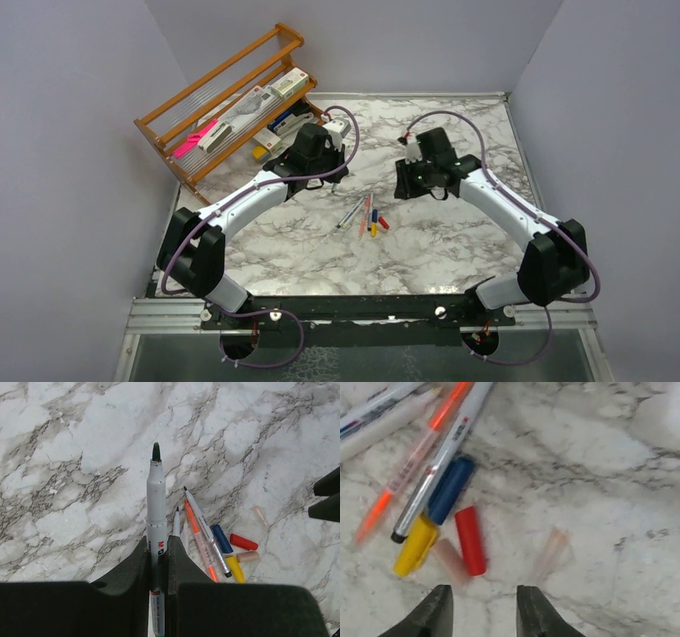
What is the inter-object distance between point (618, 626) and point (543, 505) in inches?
3.36

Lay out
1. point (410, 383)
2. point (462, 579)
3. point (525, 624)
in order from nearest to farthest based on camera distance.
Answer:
point (525, 624)
point (410, 383)
point (462, 579)

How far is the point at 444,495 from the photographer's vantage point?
255 millimetres

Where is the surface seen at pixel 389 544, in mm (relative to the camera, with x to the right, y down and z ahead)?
(-79, 24, 283)

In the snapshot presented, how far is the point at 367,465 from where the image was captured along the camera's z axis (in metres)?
0.275

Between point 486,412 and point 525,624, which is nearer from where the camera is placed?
point 525,624

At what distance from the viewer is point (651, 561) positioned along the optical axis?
0.802 ft

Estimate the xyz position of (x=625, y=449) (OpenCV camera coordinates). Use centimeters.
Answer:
(6.1, -3.2, 23.5)

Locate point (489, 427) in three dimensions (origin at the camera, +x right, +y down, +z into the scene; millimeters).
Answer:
(-12, -46, 251)

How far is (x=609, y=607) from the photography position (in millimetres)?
256

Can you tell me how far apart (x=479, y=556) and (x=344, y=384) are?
0.132 metres

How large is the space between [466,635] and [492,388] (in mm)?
156

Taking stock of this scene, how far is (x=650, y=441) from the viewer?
0.232 metres

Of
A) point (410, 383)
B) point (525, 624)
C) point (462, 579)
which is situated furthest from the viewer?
point (462, 579)

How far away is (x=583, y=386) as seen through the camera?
23.4 cm

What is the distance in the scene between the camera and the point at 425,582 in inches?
11.13

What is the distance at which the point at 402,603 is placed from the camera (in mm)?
291

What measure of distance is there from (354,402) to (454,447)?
72 mm

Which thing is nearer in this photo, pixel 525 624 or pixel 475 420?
pixel 525 624

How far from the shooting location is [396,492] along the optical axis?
26.6 centimetres

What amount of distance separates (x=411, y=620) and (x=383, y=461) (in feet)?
0.601

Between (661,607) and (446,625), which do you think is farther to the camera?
(661,607)

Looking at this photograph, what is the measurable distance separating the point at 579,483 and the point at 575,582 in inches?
2.32
